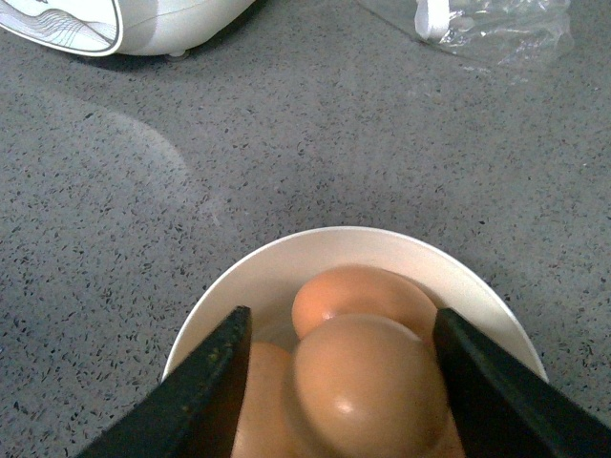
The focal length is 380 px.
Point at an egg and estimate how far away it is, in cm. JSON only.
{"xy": [366, 396], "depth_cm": 7.9}
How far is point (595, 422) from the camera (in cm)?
6.1
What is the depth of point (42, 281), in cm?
18.5
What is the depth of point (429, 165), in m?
0.220
